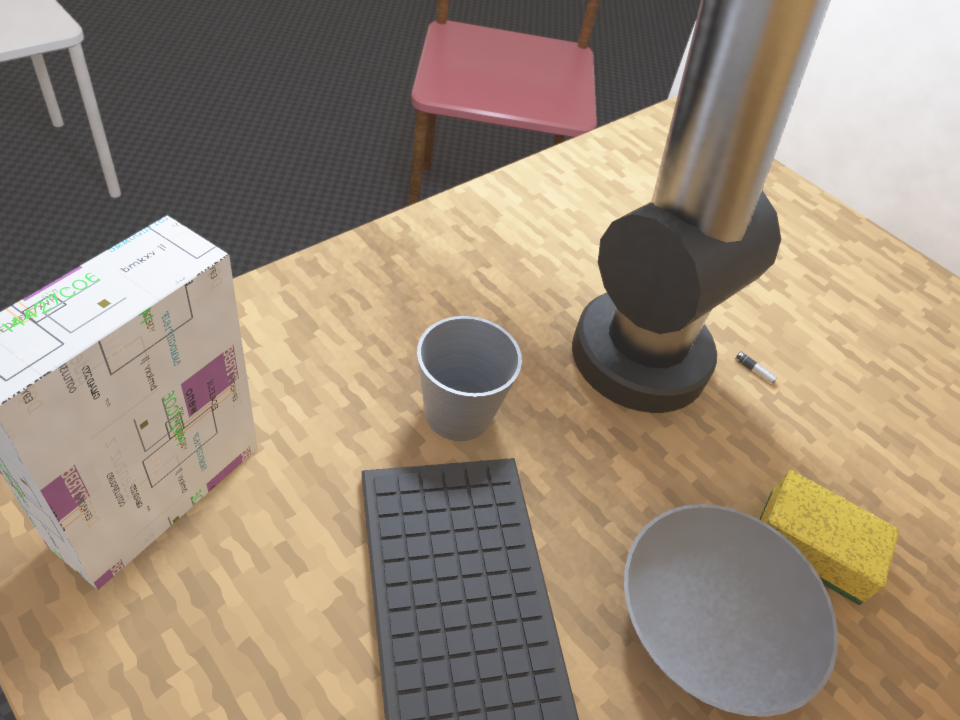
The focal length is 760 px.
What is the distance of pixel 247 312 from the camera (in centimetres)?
73.1

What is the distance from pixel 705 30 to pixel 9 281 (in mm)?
1833

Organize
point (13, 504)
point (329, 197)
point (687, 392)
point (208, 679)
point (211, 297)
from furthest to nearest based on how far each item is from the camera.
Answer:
1. point (329, 197)
2. point (687, 392)
3. point (13, 504)
4. point (208, 679)
5. point (211, 297)

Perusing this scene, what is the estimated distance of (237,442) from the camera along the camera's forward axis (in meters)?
0.60

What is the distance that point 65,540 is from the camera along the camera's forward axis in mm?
492

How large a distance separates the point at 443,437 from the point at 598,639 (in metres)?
0.21

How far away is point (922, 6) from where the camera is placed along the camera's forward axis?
83.2 centimetres

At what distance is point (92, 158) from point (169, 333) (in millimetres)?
2002

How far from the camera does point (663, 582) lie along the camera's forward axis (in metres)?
0.60

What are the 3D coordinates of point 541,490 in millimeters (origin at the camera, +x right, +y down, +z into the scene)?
(52, 111, 647)

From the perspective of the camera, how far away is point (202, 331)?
19.23 inches

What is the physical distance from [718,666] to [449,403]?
28.4 centimetres

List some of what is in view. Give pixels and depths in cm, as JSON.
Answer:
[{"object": "cup", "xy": [467, 369], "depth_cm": 68.9}, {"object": "battery", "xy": [756, 368], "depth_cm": 76.5}]

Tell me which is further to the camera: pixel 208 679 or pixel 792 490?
pixel 792 490

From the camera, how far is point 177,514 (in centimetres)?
58.0

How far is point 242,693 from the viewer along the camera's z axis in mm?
511

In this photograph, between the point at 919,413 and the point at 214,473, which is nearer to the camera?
the point at 214,473

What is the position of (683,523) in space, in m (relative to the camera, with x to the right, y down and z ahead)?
(0.165, 0.133, 0.615)
